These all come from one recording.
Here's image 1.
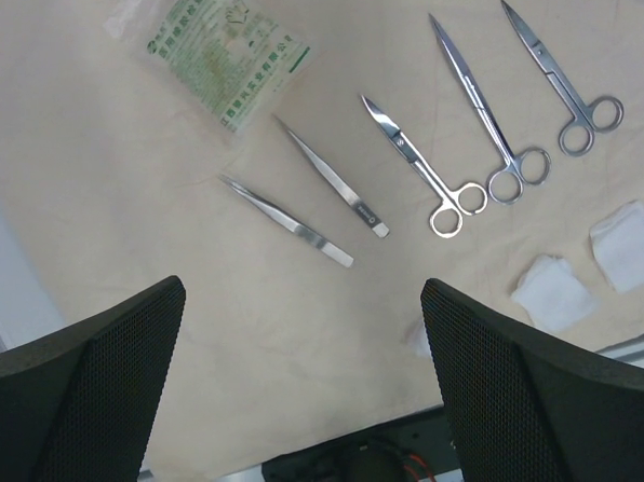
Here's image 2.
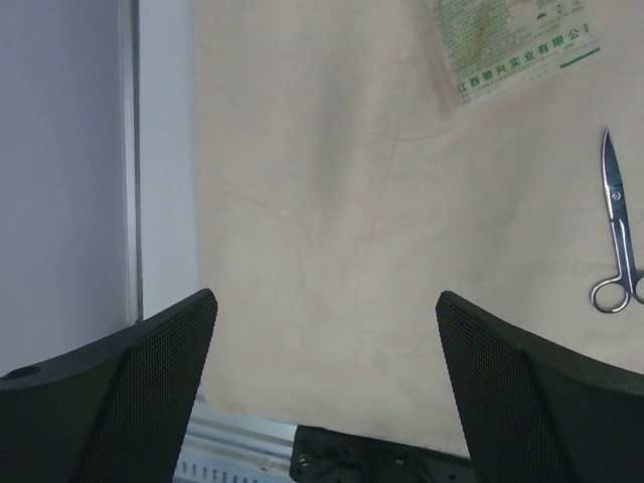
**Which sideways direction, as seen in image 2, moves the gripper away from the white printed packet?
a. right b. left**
b.

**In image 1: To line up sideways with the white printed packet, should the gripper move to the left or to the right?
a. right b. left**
b.

